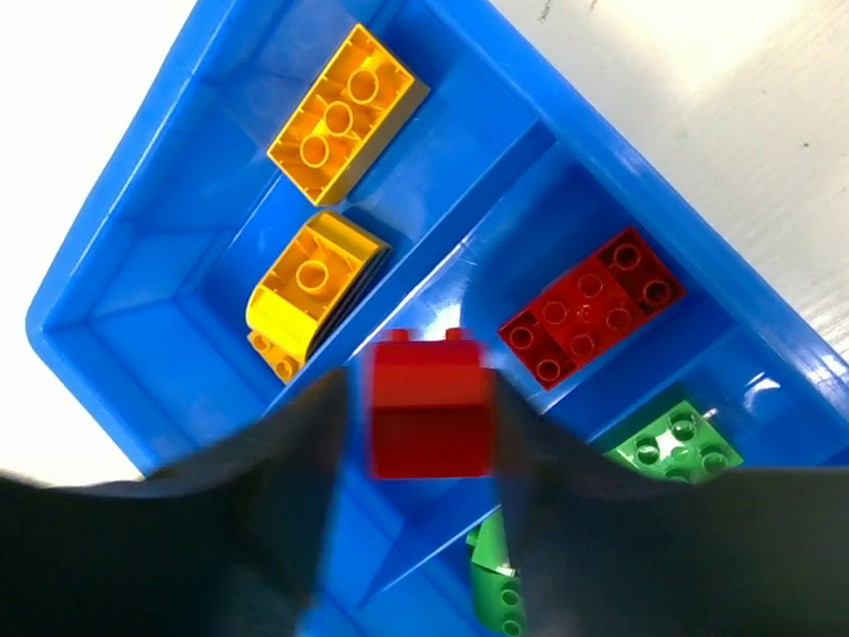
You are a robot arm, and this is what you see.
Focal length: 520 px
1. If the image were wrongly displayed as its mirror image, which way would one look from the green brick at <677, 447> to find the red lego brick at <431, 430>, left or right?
right
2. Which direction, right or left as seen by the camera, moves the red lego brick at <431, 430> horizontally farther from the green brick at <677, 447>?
left
